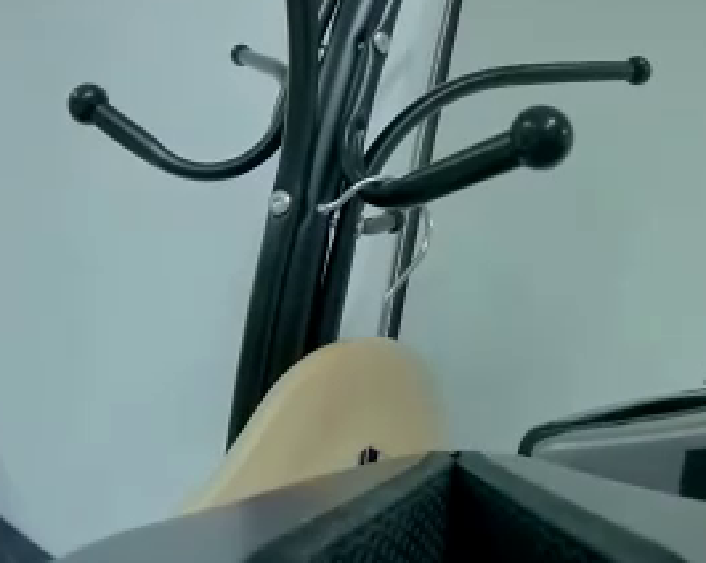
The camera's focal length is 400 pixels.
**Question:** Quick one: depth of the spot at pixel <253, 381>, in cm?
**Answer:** 19.8 centimeters

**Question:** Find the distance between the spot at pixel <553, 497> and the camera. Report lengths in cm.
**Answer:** 7.5 centimeters

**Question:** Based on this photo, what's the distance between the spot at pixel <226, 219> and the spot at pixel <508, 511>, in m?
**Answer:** 0.502 meters

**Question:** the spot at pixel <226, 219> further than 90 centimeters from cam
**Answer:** no

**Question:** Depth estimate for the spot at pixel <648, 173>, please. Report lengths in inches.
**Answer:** 21.0 inches

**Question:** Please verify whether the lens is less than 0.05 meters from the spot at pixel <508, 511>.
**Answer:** no

